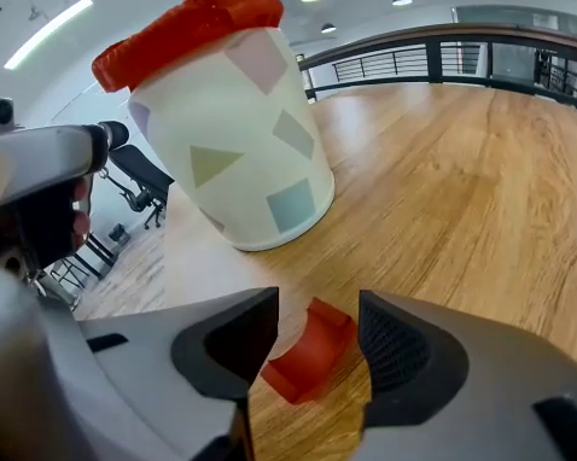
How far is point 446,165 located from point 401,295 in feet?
0.622

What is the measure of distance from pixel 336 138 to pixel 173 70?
34.2 centimetres

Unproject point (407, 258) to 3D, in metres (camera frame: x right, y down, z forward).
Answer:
(0.100, 0.027, 0.136)

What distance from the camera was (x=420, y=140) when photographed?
23.3cm

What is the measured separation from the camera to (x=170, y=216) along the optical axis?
0.407 meters

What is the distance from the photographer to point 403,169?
207 mm

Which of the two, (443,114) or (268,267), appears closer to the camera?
(268,267)

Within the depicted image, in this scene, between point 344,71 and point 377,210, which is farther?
point 344,71

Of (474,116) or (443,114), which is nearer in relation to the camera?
(474,116)

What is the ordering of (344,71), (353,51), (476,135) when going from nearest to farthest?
(476,135)
(353,51)
(344,71)

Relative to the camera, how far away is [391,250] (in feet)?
0.487

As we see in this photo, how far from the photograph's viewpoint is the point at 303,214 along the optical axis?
0.192m

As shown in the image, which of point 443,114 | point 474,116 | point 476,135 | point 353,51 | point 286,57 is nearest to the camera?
point 286,57

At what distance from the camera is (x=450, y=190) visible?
154 millimetres

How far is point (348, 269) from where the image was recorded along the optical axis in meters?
0.156

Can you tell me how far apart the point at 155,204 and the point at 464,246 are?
340.8 cm

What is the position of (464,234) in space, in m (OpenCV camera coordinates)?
(0.156, 0.009, 0.121)

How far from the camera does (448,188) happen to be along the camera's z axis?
15.7 cm

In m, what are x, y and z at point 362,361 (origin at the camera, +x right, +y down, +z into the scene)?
(0.046, 0.090, 0.106)

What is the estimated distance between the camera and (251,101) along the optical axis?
11.5 cm

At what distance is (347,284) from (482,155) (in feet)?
0.876

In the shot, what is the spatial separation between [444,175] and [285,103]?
206mm

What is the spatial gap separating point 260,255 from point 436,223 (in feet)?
0.623
